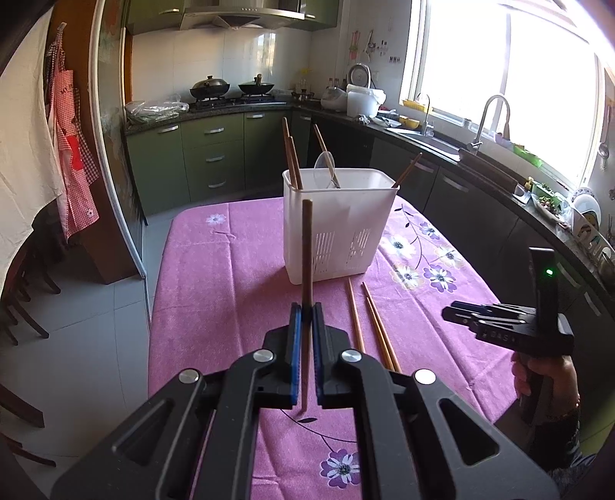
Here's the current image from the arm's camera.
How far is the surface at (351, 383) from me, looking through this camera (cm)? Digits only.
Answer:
7.1
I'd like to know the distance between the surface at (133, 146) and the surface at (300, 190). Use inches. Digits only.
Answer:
63.0
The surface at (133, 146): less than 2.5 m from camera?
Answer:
yes
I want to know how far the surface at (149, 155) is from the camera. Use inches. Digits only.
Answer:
50.0
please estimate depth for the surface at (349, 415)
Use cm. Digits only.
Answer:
21.0
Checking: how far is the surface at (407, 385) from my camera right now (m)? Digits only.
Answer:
0.066
